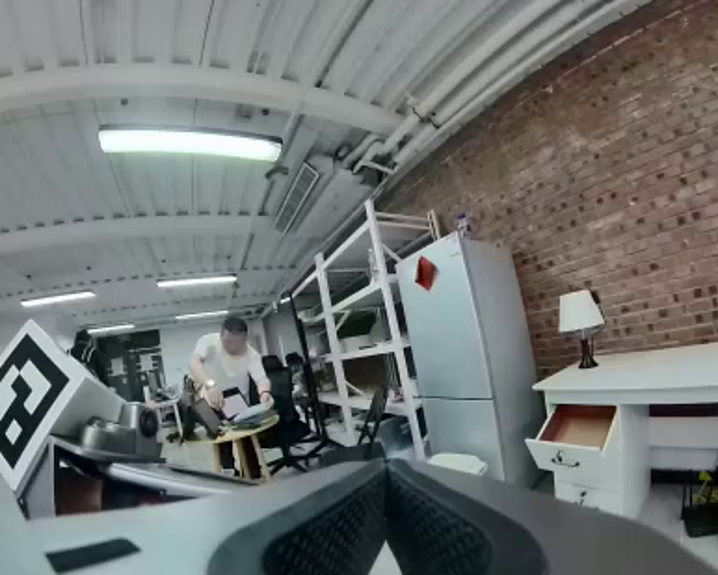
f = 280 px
<question>From where the camera stands, is the point at (265, 298) or the point at (601, 224) closer?</question>
<answer>point at (601, 224)</answer>
<question>how far is it the point at (298, 168) to the point at (194, 250)
Report lengths in m.</question>
<answer>2.37</answer>
<question>How far is the point at (276, 151) from me, looking through this camera? Report lengths in m.</question>
<answer>2.04</answer>
